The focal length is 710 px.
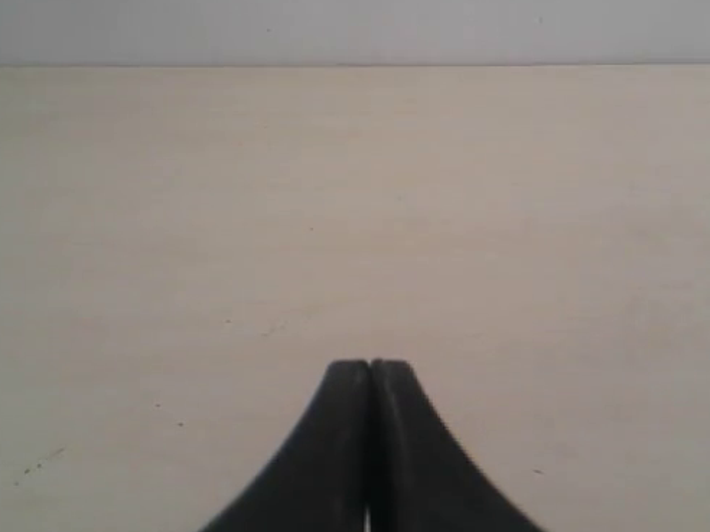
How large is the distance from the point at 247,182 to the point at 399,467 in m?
0.435

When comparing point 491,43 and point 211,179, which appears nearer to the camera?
point 211,179

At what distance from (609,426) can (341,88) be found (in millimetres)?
397

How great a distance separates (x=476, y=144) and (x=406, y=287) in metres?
0.183

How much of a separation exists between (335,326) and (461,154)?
0.209 meters

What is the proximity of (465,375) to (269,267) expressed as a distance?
0.138 metres

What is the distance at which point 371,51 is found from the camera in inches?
25.94

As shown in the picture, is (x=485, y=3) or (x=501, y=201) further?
(x=485, y=3)

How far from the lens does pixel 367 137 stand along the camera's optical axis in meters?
0.558

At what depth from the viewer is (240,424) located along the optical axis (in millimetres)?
339

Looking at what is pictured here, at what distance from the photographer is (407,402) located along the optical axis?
101mm

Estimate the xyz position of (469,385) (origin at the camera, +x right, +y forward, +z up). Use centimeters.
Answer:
(5.7, 35.6, -5.9)

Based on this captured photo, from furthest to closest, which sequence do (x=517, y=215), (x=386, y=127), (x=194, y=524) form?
(x=386, y=127) > (x=517, y=215) > (x=194, y=524)

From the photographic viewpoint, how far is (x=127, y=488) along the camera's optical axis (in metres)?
0.314

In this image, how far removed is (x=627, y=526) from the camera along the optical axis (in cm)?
29.9

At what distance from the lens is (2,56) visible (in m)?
0.643

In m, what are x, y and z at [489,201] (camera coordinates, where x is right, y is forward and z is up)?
(0.093, 0.486, 0.045)

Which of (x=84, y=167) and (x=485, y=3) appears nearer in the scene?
(x=84, y=167)

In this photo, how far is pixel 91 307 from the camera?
402 millimetres

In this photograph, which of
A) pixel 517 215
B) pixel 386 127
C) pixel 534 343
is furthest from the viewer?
pixel 386 127

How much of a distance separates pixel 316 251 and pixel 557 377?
16.3 cm

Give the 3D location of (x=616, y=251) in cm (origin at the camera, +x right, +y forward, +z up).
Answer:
(16.3, 44.2, 0.9)

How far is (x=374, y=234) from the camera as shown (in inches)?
17.90
